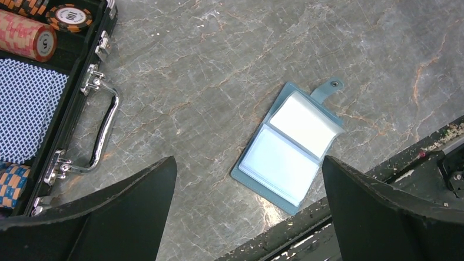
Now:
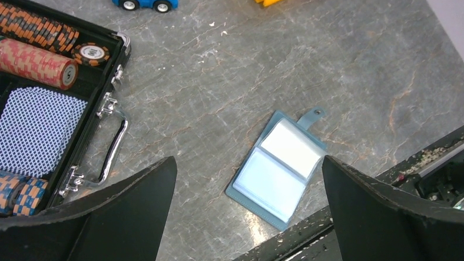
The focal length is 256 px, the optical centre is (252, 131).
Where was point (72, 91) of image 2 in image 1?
[51, 63]
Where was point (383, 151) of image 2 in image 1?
[405, 127]
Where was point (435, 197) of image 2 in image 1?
[459, 176]
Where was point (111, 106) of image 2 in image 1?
[97, 81]
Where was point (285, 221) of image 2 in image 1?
[296, 204]
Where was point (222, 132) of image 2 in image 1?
[226, 108]
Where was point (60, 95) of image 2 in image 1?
[36, 68]
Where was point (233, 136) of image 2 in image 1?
[238, 112]
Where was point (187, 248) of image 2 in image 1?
[190, 235]
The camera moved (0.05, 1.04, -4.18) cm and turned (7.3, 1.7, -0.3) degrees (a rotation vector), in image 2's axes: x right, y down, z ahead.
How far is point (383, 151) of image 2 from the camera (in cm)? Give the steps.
In image 1: (405, 127)
Lens distortion: small
Corrected for the turn = (405, 127) rotated by (-7.3, -1.7, 0.3) degrees = (396, 160)
Disparity in x = 396 - 383 = 13 px
Pixels from centre = 396 - 252 = 144 px
Depth = (focal length * move right - pixels from centre * move ahead) / disparity = (256 * 0.05 - 144 * (-4.18)) / 13 = (12.8 - (-601.92)) / 13 = 614.72 / 13 = 47.3 cm
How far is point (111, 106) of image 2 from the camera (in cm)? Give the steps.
In image 1: (97, 81)
Lens distortion: small
Corrected for the turn = (97, 81) rotated by (-7.3, -1.7, 0.3) degrees = (89, 113)
Disparity in x = 89 - 111 = -22 px
Pixels from centre = 89 - 252 = -163 px
Depth = (focal length * move right - pixels from centre * move ahead) / disparity = (256 * 0.05 - (-163) * (-4.18)) / (-22) = (12.8 - 681.34) / (-22) = -668.54 / (-22) = 30.4 cm
